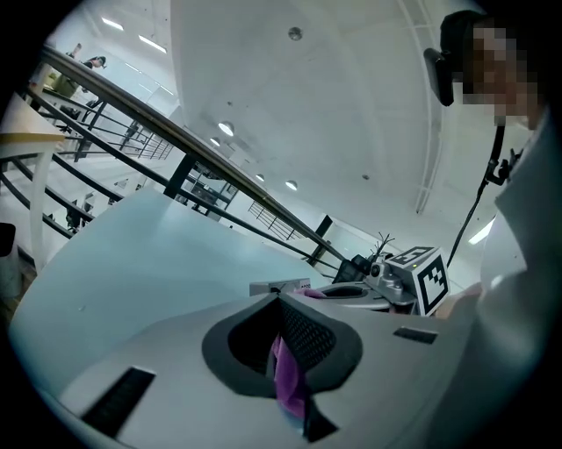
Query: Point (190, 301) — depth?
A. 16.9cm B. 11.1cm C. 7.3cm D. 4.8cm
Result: A
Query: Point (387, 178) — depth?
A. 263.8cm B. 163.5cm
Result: A
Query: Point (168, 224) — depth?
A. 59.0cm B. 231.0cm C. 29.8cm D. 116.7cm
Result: C
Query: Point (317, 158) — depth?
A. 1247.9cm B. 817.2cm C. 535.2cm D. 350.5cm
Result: D
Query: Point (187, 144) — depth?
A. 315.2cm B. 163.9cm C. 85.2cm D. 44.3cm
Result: D
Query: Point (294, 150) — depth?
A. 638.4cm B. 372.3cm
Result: B
